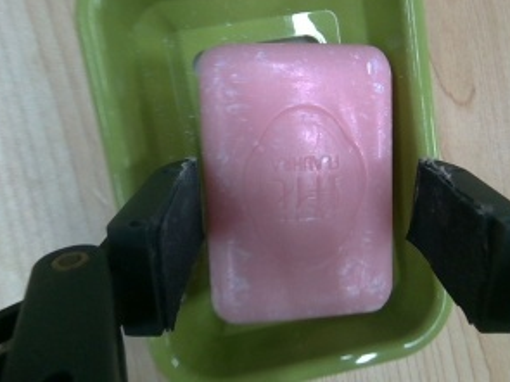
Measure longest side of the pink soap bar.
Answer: 7.2 cm
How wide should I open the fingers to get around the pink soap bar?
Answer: 4.4 cm
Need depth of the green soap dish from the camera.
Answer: 9.5 cm
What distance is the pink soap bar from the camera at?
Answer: 8.8 cm
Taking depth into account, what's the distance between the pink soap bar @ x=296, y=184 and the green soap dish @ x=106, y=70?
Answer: 5.6 cm
